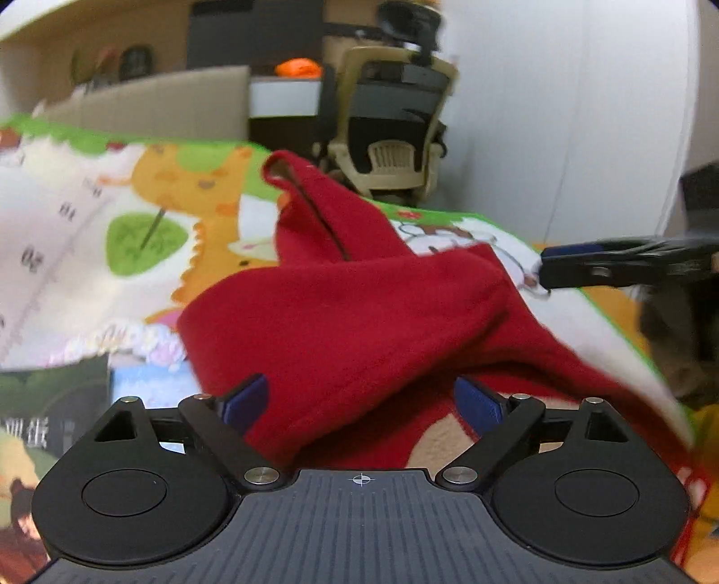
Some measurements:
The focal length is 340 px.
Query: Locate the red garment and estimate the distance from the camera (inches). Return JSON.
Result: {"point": [359, 324], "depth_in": 9}
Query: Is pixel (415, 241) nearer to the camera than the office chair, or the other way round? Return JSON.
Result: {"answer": "pixel (415, 241)"}
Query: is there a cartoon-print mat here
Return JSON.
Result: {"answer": true}
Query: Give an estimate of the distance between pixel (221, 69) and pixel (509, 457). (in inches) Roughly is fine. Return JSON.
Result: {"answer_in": 56}
